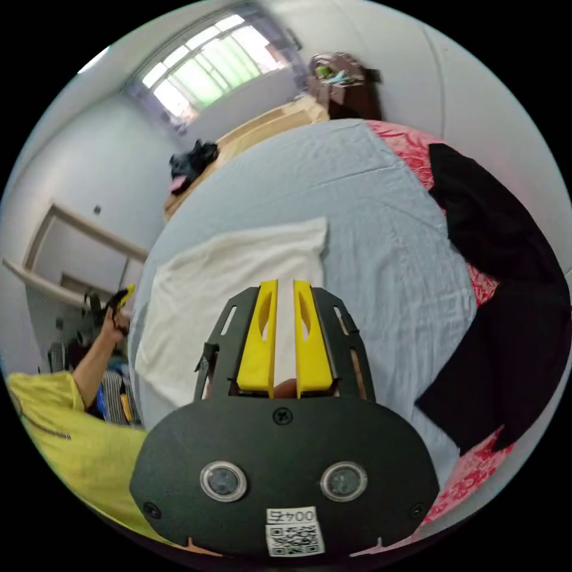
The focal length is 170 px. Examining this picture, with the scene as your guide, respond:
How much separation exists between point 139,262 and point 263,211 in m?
3.395

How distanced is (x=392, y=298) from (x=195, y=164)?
281.2 cm

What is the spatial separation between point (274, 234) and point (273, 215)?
71 mm

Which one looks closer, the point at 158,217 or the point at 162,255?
the point at 162,255

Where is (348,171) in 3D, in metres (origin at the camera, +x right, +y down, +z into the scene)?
(0.163, -0.318, 0.360)

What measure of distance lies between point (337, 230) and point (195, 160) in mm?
2671

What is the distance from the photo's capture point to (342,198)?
34.4 centimetres

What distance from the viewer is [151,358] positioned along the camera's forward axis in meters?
0.461

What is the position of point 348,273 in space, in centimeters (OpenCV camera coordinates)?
(11.1, -3.3, 28.9)

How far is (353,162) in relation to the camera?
36.5cm

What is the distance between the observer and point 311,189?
0.390 metres

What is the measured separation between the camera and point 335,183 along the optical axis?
0.365 metres

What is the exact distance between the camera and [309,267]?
323 mm

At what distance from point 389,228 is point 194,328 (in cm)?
51.4

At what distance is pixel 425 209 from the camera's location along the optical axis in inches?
9.96

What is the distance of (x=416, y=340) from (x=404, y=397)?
0.302 ft

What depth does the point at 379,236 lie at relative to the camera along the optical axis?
28.3cm

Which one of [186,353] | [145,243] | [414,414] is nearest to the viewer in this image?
[414,414]

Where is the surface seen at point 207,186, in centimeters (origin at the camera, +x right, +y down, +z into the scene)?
(-41.0, -53.8, 69.9)

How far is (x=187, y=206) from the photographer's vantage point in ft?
2.359

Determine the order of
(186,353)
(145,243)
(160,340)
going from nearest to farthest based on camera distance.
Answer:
(186,353) → (160,340) → (145,243)

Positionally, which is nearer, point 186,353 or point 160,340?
point 186,353

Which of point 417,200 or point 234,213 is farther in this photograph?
point 234,213
